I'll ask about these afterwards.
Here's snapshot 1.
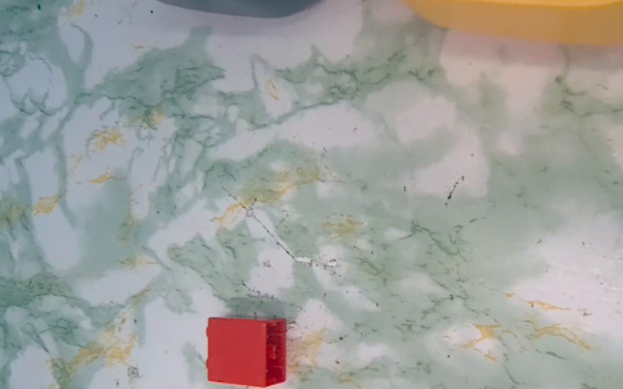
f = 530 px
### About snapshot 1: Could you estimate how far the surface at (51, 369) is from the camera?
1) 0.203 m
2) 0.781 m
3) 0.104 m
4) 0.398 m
4)

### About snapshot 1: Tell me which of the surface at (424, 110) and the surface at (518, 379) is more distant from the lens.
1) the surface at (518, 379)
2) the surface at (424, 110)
2)

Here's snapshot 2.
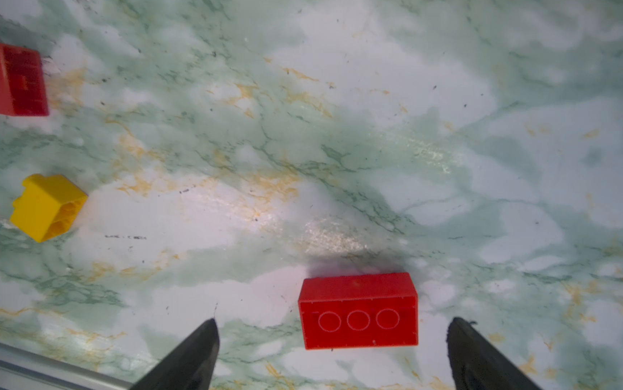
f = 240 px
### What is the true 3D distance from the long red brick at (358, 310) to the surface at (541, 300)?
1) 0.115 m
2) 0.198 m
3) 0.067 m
1)

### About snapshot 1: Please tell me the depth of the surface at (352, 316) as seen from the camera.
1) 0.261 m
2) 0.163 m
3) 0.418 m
1)

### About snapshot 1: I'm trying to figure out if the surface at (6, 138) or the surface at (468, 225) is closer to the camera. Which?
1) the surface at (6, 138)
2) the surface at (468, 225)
2)

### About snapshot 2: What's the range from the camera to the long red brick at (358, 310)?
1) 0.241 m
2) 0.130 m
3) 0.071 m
2)

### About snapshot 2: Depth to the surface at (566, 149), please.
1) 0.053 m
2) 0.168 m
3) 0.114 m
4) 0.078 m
3)

